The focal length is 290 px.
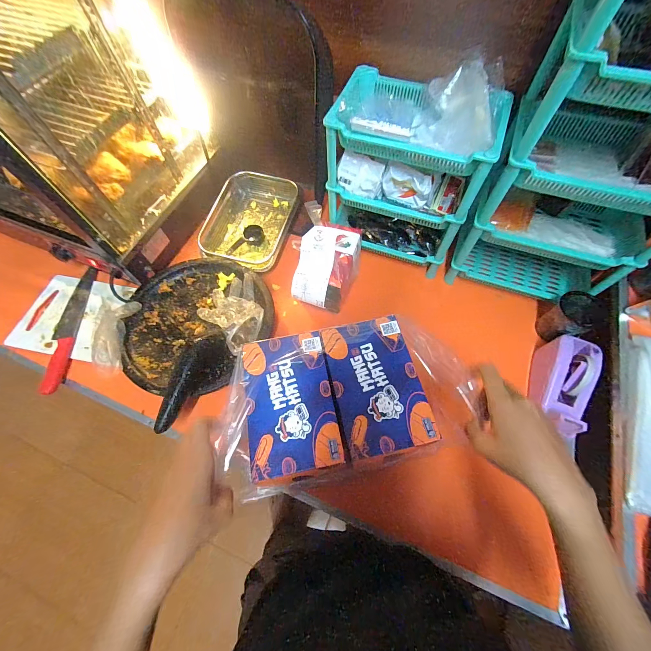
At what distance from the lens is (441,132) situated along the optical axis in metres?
0.543

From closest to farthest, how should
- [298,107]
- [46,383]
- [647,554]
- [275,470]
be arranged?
[275,470] → [647,554] → [46,383] → [298,107]

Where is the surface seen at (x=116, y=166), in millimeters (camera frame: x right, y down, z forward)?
(-468, -357, 654)

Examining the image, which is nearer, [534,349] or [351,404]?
[351,404]

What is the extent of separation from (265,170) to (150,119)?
317 mm

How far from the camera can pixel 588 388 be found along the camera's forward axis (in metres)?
0.555

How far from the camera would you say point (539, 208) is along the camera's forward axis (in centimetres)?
65.2

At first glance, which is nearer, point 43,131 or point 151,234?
point 43,131

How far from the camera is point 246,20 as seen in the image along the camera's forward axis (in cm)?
67.2

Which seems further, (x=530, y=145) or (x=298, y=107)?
(x=298, y=107)

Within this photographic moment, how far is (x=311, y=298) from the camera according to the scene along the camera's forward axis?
66.0cm

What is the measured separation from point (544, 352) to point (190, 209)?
93.9cm

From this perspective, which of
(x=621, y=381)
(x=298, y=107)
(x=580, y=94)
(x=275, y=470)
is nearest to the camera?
(x=275, y=470)

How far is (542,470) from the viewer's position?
0.286m

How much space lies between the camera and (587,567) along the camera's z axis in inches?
10.63

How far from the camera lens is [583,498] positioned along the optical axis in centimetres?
27.4

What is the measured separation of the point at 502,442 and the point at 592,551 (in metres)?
0.108

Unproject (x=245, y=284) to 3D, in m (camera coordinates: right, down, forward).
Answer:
(-0.191, -0.098, 0.701)

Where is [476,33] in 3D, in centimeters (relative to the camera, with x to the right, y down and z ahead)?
(26.5, -51.2, 51.1)

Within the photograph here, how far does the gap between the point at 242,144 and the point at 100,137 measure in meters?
0.372

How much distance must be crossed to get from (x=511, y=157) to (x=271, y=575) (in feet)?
2.538

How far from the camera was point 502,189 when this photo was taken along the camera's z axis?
515mm

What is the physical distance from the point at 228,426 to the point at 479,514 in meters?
0.498
